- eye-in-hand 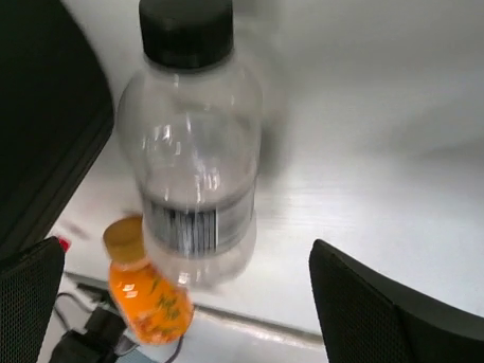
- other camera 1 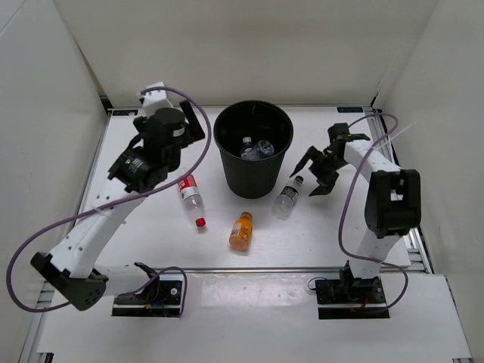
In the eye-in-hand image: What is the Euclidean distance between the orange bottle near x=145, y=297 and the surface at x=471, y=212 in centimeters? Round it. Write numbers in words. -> Twenty-five centimetres
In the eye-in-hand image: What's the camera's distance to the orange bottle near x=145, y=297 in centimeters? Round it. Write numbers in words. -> Thirty-four centimetres
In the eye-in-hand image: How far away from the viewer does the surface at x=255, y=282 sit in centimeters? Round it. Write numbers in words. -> Thirty-five centimetres
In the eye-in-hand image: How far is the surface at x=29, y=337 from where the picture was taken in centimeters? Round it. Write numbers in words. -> Eleven centimetres
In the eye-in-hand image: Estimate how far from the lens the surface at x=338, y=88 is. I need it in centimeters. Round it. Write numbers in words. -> Sixteen centimetres
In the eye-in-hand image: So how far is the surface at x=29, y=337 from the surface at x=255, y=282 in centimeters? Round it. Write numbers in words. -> Twenty-five centimetres
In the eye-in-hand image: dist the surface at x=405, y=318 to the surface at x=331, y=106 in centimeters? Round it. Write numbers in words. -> Ten centimetres
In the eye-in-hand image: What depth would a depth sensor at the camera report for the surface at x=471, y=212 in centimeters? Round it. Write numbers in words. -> Eighteen centimetres
